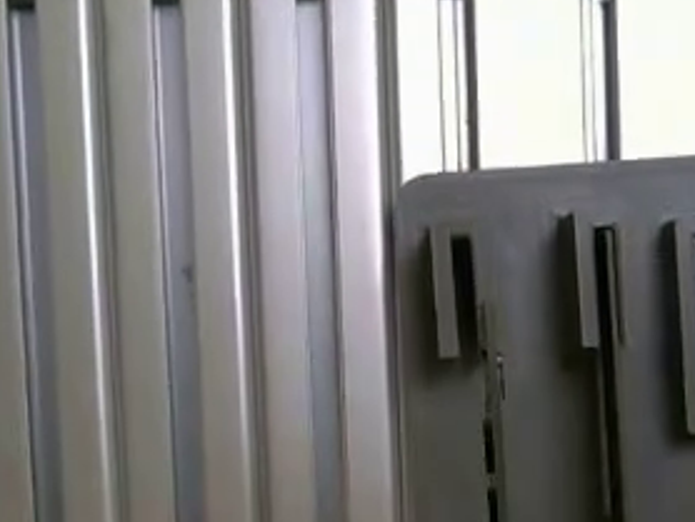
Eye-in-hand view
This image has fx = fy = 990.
point [641, 368] depth (from camera) ... 26 centimeters
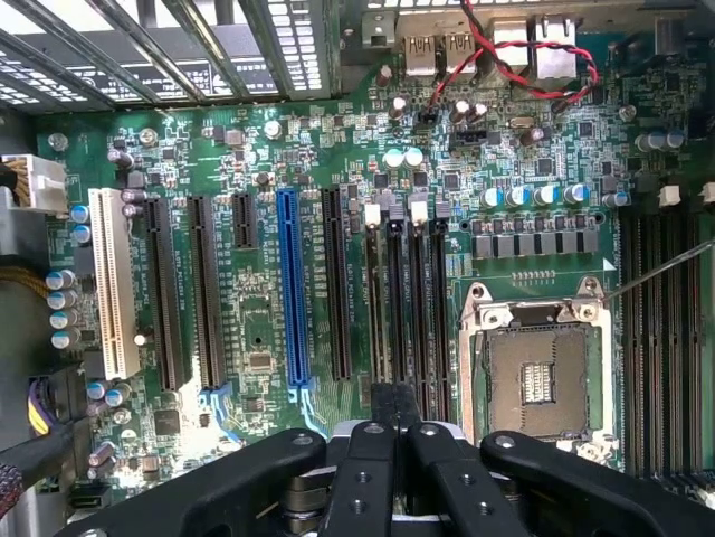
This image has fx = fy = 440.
point [637, 358] depth (from camera) ... 22 centimeters
